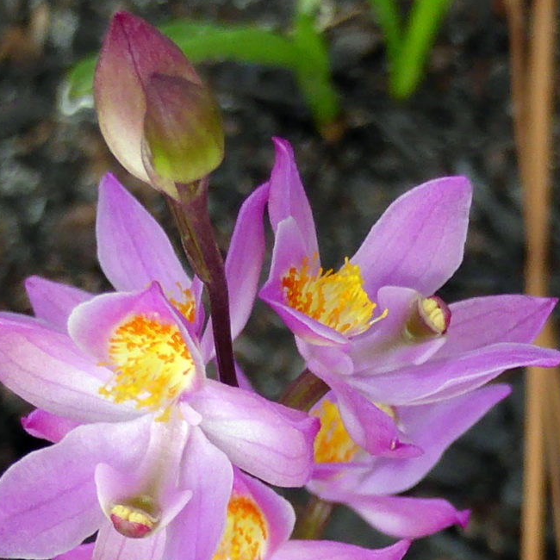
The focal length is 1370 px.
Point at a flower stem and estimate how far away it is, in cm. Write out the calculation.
Location: (207, 271)
Endpoints: (189, 184), (233, 384)
Span in pixels = √((233 − 189)² + (384 − 184)²) = 205 px
Actual span ≈ 1.5 cm
Distance from the camera = focal length × actual span / span in pixels = 1370 × 1.5 / 205 = 10.0 cm
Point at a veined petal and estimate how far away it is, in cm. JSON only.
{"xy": [453, 373], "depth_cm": 10.5}
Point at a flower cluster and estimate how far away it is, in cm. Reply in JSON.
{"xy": [224, 447], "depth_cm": 10.3}
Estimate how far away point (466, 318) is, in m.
0.112
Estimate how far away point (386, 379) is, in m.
0.109
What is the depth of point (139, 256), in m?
0.114
